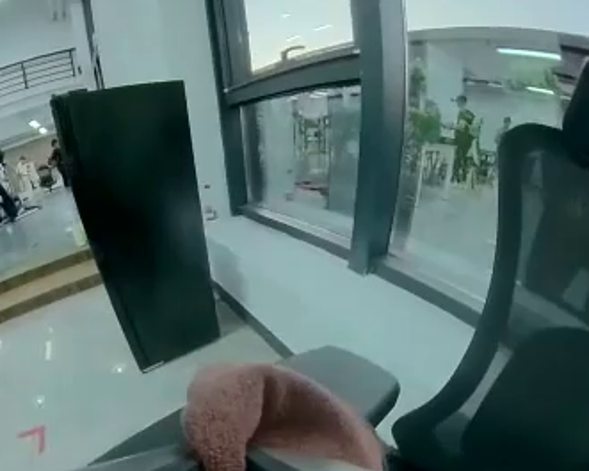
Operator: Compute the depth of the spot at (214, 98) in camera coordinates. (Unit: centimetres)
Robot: 140.2cm.
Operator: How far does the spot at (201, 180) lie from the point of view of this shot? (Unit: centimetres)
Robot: 145.9cm.
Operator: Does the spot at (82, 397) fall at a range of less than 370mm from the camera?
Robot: No.
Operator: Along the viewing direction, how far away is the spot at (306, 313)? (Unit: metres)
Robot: 0.864m.
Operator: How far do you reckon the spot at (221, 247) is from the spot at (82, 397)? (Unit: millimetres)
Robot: 940mm.
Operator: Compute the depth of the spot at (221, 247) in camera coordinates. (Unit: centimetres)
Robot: 125.8cm.
